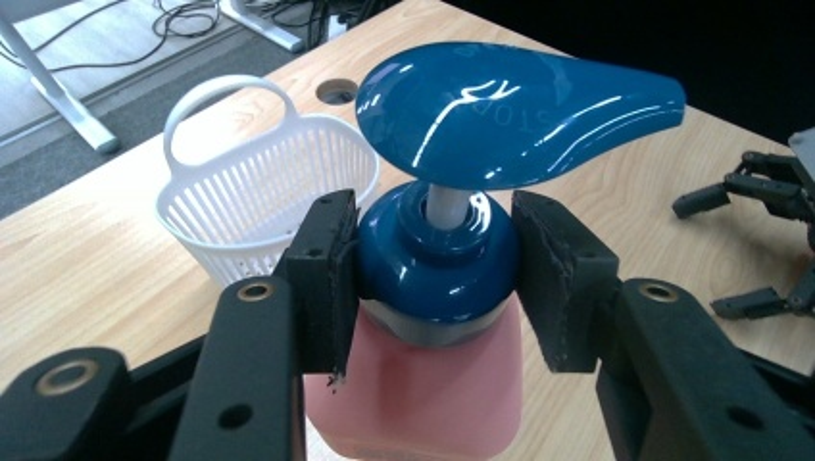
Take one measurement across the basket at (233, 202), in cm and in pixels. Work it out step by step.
True span ≈ 13.0 cm
Edges: (166, 226), (326, 115)
Span in the image = √((326 − 166)² + (226 − 115)²) = 195 px
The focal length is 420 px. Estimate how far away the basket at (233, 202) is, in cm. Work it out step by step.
Distance = focal length × true span / span in the image = 420 × 13.0 / 195 = 28.0 cm
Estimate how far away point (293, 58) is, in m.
1.594
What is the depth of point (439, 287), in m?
0.085
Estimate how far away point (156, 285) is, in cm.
32.4
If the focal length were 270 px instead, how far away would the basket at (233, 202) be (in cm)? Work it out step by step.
Distance = focal length × true span / span in the image = 270 × 13.0 / 195 = 18.0 cm
